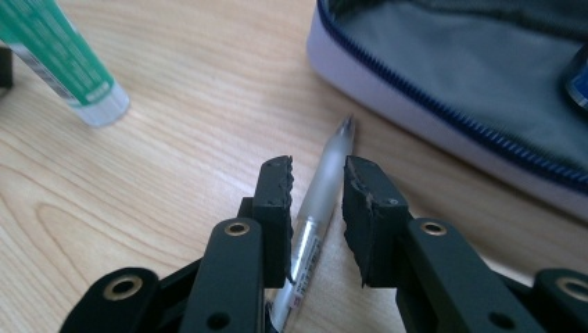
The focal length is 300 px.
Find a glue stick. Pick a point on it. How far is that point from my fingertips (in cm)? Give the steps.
Where the fingertips would meet: at (317, 183), depth ≈ 11.2 cm
Glue stick: at (39, 33), depth ≈ 11.5 cm
Ahead = object depth − fingertip depth = 11.5 − 11.2 = 0.3 cm
Right of the fingertips ≈ -10.7 cm
Down from the fingertips ≈ -5.8 cm
Straight-line distance = √(ahead² + right² + down²) = √(0.3² + (-10.7)² + (-5.8)²) = 12.2 cm
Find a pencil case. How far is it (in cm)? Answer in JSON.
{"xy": [454, 65], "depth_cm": 13.9}
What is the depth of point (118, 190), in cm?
13.4
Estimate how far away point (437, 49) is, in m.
0.146
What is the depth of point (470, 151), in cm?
11.0
